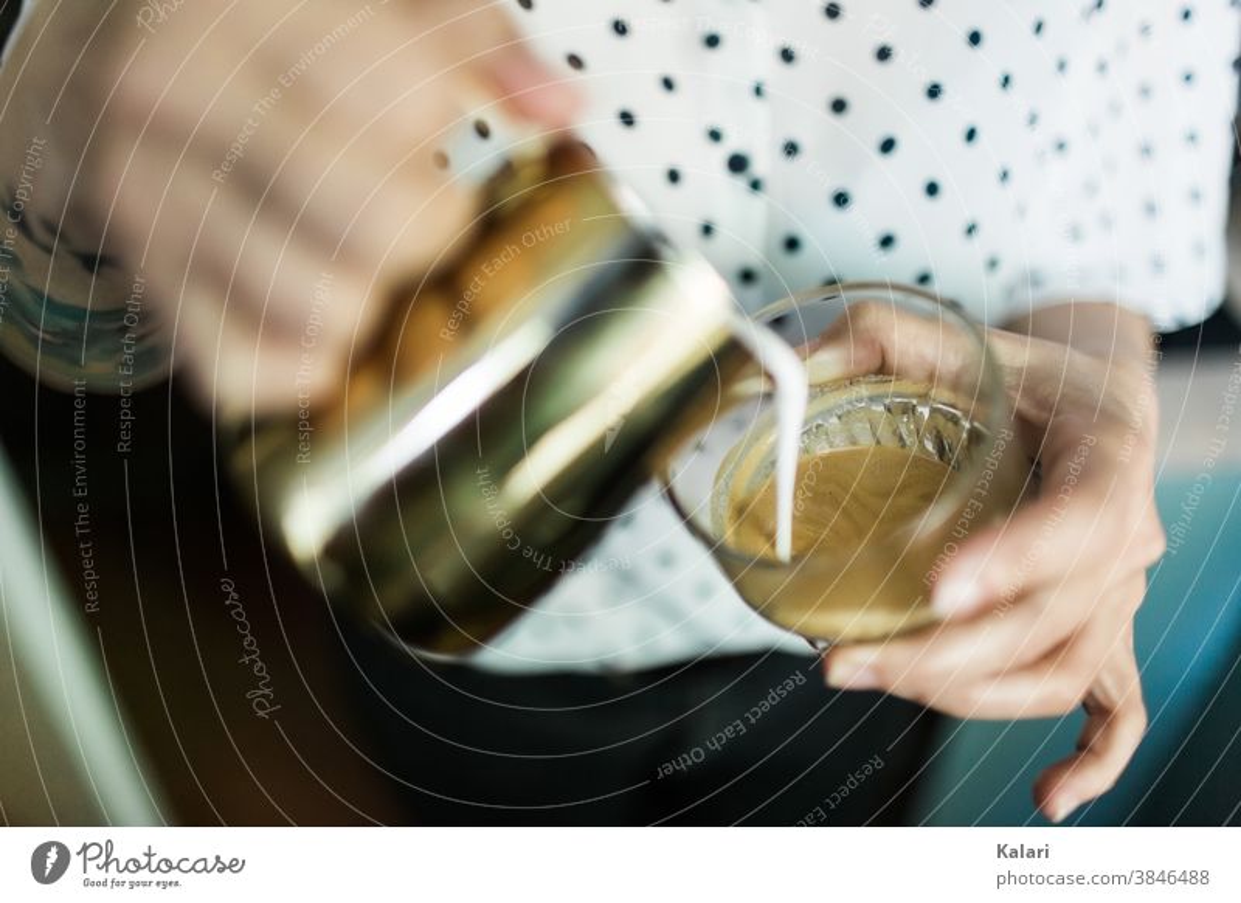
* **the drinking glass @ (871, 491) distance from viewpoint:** 316 millimeters.
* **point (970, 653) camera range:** 348 millimeters.
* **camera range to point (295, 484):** 337 millimeters.
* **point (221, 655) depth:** 342 millimeters.
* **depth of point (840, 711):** 356 millimeters.
